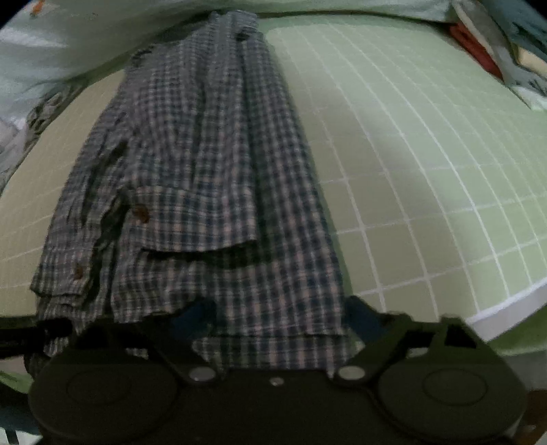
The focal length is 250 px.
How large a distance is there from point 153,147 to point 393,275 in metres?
0.23

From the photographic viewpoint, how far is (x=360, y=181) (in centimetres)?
19.5

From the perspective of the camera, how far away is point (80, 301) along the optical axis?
168 millimetres

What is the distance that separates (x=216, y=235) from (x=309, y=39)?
39.9cm

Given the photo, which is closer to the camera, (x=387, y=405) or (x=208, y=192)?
(x=387, y=405)

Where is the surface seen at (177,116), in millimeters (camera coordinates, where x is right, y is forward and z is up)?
(-103, 220, 122)

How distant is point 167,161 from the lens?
0.20 m

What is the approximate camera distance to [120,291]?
0.16 m

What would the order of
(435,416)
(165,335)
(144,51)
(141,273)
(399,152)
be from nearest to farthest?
(435,416) → (165,335) → (141,273) → (399,152) → (144,51)

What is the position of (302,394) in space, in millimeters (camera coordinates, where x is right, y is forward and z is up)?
(5, 48, -34)

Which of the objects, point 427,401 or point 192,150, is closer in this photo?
point 427,401

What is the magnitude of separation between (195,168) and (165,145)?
0.139ft

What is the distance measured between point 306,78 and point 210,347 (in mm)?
312

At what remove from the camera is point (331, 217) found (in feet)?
0.60

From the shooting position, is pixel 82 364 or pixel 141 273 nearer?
pixel 82 364

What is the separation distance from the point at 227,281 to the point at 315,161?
0.399 ft

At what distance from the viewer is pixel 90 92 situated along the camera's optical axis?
400mm

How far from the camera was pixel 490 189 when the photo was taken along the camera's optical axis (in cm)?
17.9

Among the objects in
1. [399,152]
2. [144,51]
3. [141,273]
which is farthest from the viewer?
[144,51]

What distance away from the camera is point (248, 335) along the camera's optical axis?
15.3 centimetres

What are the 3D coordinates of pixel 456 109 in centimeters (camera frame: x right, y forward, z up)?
(22.4, 23.3, 16.3)

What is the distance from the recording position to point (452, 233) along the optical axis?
6.54 inches

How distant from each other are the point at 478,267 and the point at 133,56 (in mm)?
630
